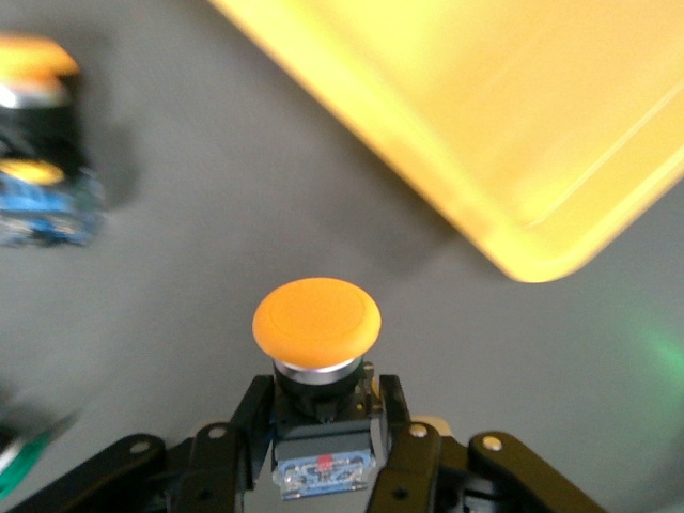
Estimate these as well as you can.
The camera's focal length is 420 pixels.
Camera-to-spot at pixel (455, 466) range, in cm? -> Close to 10.7 cm.
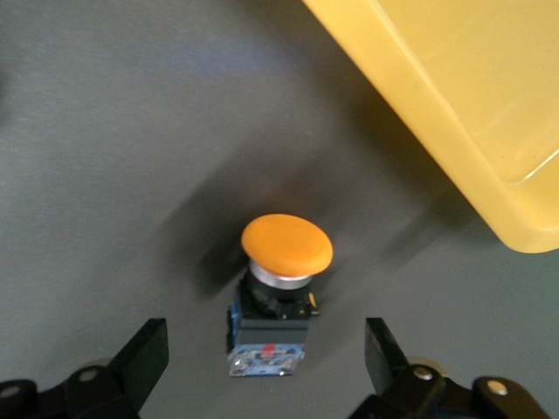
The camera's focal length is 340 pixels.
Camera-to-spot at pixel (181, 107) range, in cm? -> Close to 12.9 cm.
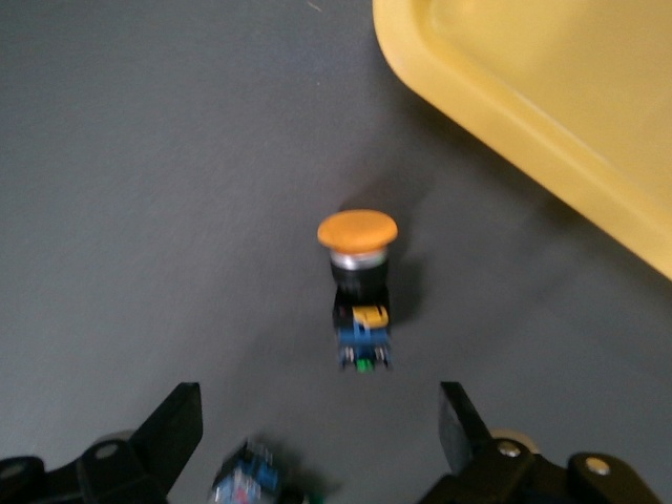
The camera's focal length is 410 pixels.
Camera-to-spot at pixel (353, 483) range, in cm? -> Close to 29.4 cm.
